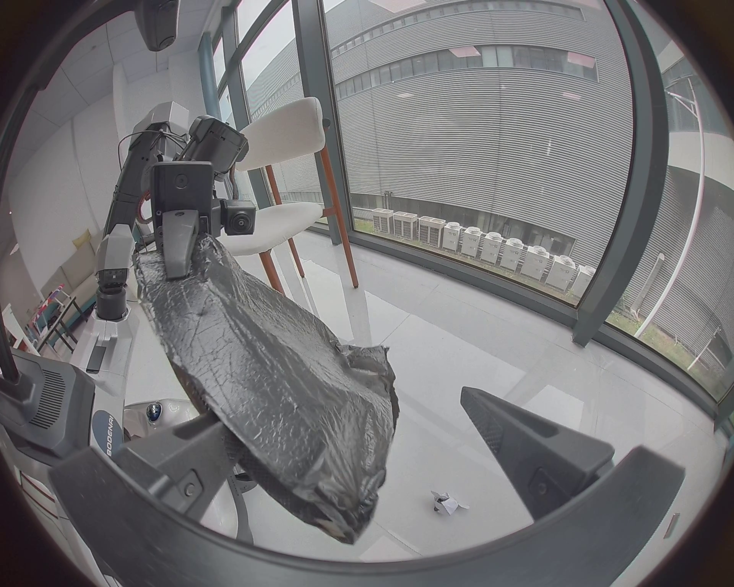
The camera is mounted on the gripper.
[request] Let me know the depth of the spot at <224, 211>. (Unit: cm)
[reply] Around 15 cm
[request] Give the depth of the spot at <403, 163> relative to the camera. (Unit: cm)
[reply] Around 88 cm
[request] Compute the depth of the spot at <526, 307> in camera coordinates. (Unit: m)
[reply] Around 0.70 m
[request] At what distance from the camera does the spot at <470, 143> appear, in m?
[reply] Around 0.63 m
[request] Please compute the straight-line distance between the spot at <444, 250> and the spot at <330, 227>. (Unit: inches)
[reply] Around 30 in
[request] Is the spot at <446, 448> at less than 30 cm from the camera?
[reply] No
